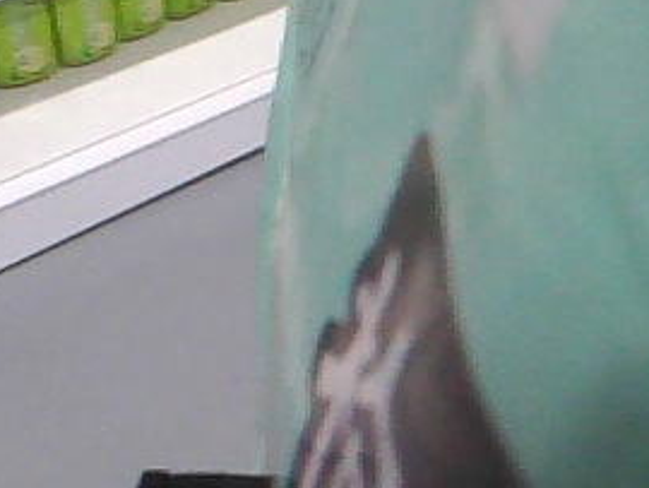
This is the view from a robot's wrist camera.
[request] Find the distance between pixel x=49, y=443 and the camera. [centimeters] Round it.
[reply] About 142 centimeters.
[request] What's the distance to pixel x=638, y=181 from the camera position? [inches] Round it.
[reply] It's roughly 3 inches from the lens.
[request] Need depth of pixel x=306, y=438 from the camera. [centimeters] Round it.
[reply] The camera is 10 centimeters from pixel x=306, y=438.
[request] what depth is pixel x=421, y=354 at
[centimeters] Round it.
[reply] It's roughly 8 centimeters from the lens.
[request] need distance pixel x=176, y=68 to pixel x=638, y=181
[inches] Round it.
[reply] They're about 68 inches apart.
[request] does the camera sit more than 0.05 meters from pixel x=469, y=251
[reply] yes
